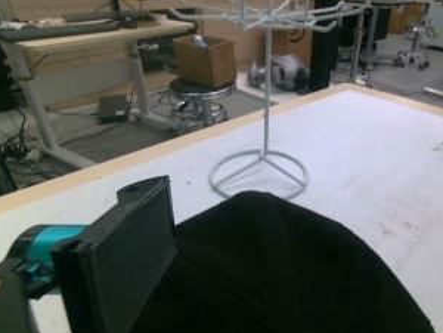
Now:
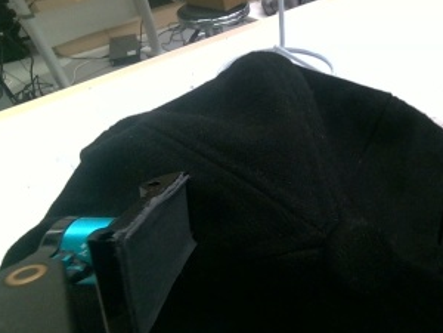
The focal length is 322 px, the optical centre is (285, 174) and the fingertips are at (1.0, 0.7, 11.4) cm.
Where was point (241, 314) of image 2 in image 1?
out of view
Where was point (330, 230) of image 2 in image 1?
out of view
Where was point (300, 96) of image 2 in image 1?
[278, 240]
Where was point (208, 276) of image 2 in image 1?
out of view
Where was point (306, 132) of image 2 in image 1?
[282, 270]
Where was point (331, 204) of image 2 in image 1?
[295, 322]
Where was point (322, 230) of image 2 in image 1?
out of view
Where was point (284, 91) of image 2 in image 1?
[268, 236]
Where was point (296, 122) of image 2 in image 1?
[276, 263]
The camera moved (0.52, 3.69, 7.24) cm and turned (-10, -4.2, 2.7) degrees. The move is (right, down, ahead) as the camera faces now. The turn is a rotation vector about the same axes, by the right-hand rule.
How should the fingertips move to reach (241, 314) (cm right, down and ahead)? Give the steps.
In image 1: out of view, so can't triangulate
Estimated depth ~ 10.7 cm
Right of the camera = (x - centre x) * depth / focal length = (241 - 285) * 10.7 / 322 = -1.5 cm
Down from the camera = (y - centre y) * depth / focal length = (314 - 174) * 10.7 / 322 = 4.7 cm
From the fingertips = (right, down, depth) - fingertips = (-1.5, 4.7, 10.7) - (1.0, 0.7, 11.4) = (-2.5, 4.0, -0.7) cm
Would closing now pinch that exact spot? no
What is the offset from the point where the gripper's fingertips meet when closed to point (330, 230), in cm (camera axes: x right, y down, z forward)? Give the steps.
In image 1: out of view, so can't triangulate
Estimated depth ~ 10.3 cm
Right of the camera = (x - centre x) * depth / focal length = (330 - 285) * 10.3 / 322 = 1.4 cm
Down from the camera = (y - centre y) * depth / focal length = (230 - 174) * 10.3 / 322 = 1.8 cm
From the fingertips = (right, down, depth) - fingertips = (1.4, 1.8, 10.3) - (1.0, 0.7, 11.4) = (0.4, 1.1, -1.1) cm
Would closing now pinch that exact spot? yes
